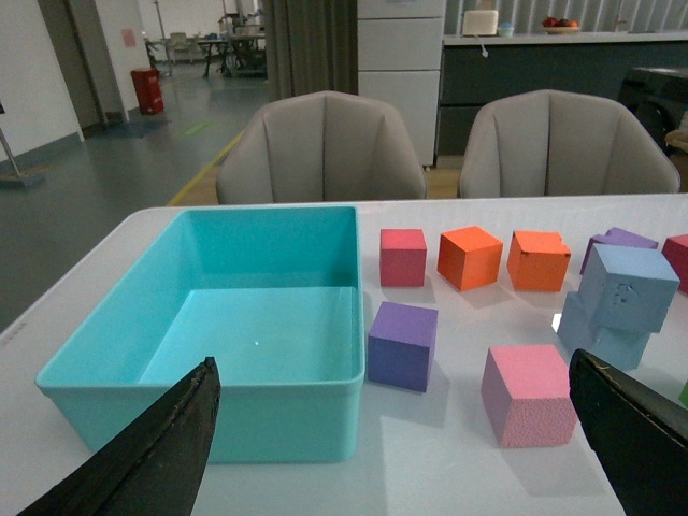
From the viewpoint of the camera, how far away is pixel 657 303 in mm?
381

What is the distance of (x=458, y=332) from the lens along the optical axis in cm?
49.6

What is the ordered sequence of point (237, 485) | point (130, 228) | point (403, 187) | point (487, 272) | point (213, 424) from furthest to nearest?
point (403, 187)
point (130, 228)
point (487, 272)
point (237, 485)
point (213, 424)

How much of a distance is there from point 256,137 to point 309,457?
81.5cm

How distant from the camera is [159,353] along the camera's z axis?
47.2 centimetres

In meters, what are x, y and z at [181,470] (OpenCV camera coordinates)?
(-0.031, 0.039, 0.080)

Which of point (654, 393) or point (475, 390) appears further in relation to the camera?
point (475, 390)

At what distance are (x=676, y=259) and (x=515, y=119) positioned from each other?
21.36 inches

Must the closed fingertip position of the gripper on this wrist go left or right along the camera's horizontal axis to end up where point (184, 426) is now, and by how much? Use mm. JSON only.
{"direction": "left", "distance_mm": 39}

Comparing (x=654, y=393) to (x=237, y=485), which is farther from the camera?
(x=237, y=485)

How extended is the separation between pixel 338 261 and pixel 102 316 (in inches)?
11.89

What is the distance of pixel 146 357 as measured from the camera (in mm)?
454

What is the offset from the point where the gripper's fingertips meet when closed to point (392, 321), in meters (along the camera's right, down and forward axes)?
(0.038, 0.034, 0.310)

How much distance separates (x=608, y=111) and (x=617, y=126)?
0.139ft

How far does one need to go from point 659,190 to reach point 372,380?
0.833m

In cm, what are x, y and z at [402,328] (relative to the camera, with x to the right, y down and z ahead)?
(5.5, 6.0, 40.4)

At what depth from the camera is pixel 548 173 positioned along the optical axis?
101.4 centimetres

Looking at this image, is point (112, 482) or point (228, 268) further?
point (228, 268)

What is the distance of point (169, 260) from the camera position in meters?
0.519

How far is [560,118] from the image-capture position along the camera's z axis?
0.989 meters

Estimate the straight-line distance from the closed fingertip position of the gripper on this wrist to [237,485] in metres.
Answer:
0.300

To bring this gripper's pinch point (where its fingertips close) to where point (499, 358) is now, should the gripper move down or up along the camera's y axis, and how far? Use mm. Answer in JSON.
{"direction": "down", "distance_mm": 59}

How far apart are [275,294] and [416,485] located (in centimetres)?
30.7

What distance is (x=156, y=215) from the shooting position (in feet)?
2.660

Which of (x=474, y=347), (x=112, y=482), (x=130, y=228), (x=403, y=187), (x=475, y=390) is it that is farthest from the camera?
(x=403, y=187)

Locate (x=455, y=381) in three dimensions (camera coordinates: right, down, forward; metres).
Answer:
(0.112, 0.117, 0.431)

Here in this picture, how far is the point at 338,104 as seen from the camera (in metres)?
1.023
